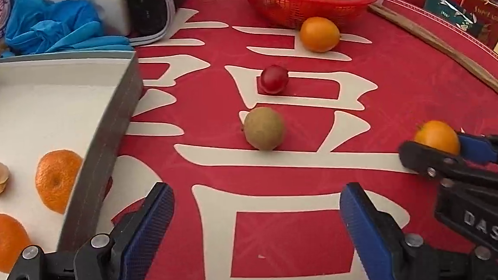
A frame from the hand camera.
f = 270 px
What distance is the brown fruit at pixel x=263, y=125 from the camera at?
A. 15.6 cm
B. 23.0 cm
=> A
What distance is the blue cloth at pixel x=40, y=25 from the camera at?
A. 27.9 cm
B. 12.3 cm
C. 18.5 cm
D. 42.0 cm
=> C
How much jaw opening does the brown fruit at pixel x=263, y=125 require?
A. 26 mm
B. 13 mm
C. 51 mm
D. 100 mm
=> A
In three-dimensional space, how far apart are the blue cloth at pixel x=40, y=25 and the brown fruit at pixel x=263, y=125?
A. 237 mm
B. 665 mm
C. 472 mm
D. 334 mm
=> A
